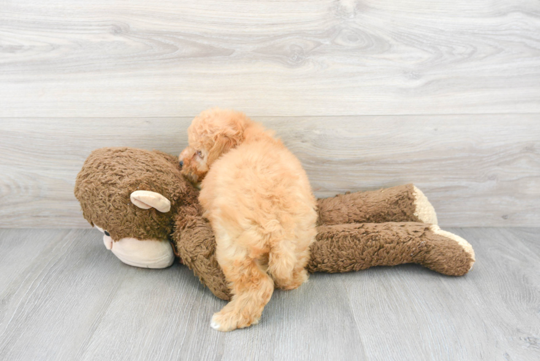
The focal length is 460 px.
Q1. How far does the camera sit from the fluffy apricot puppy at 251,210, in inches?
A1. 23.3

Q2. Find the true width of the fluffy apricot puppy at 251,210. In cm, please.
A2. 14.4

